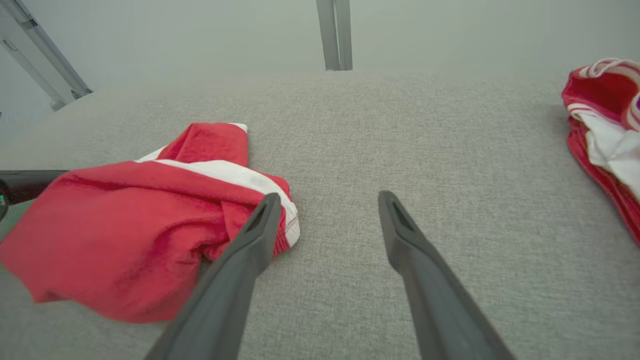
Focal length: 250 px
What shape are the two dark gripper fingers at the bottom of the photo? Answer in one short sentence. They are long and narrow, tapering towards their tips.
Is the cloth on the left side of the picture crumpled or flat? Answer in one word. Crumpled
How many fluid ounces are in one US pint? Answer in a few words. 16 fluid ounces
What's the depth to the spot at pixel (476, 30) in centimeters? roughly 52.3cm
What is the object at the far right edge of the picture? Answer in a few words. A red and white cloth
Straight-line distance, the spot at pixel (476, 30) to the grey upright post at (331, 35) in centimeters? roughly 32.7cm
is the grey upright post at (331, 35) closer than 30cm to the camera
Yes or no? no
